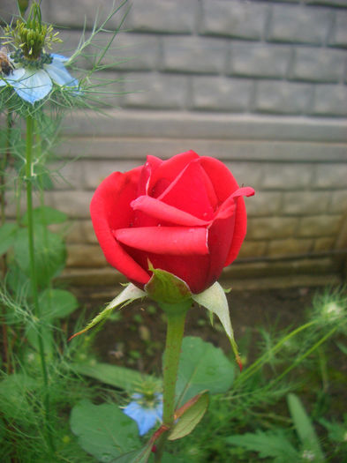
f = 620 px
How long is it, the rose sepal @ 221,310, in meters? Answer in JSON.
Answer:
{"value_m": 0.034}
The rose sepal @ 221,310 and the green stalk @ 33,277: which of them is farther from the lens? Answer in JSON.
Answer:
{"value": "green stalk"}
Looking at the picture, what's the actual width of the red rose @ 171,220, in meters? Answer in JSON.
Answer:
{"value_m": 0.056}
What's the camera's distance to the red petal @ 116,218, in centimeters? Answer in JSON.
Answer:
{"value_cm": 23.7}
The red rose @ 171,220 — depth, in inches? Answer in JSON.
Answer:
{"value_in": 8.4}
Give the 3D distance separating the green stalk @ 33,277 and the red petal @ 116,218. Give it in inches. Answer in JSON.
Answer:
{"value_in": 3.6}
